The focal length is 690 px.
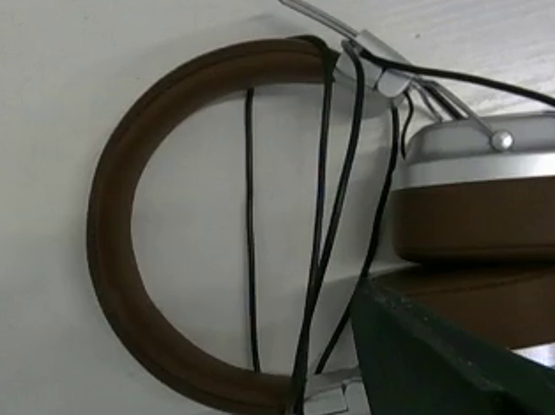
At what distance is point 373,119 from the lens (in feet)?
0.954

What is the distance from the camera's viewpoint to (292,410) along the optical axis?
0.827ft

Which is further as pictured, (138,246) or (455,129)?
(138,246)

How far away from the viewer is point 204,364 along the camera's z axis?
0.878ft

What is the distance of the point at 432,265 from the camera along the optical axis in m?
0.245

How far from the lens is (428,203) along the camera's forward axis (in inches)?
9.03

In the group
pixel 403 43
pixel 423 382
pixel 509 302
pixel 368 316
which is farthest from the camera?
pixel 403 43

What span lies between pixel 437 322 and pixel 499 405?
32 mm

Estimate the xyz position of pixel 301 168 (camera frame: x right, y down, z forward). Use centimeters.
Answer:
(0.9, -1.6, 29.2)

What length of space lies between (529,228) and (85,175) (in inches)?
6.96

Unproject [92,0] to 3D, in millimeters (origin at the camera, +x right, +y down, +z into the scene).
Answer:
(-80, -90, 293)

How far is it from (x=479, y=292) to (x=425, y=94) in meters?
0.093

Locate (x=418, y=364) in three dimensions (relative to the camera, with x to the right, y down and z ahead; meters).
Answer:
(0.022, 0.025, 0.112)

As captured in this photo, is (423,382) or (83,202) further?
(83,202)

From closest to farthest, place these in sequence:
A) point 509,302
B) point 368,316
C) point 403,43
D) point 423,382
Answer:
1. point 423,382
2. point 368,316
3. point 509,302
4. point 403,43

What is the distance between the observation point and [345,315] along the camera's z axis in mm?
291

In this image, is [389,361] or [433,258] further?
[433,258]

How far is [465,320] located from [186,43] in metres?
0.159

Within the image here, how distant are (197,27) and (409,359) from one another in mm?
210

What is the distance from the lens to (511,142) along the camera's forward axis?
226 mm

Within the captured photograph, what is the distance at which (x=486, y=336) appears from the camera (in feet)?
0.727

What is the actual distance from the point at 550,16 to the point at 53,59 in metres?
0.205

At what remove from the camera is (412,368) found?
0.378 ft
